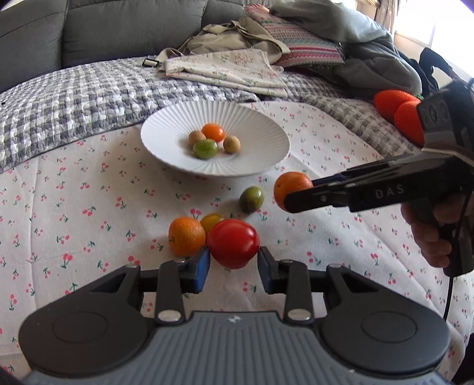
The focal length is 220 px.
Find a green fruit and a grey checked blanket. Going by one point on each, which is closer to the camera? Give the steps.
Green fruit: pixel (251, 199), depth ≈ 24.3 cm
Grey checked blanket: pixel (74, 101), depth ≈ 29.6 cm
Compare the depths: 24.3 < 29.6
Closer to the camera: green fruit
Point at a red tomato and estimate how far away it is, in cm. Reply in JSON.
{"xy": [232, 243], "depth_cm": 13.7}
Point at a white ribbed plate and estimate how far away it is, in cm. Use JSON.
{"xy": [254, 130], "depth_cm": 35.1}
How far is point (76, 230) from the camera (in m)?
0.197
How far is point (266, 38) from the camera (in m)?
0.571
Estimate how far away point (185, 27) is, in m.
0.658
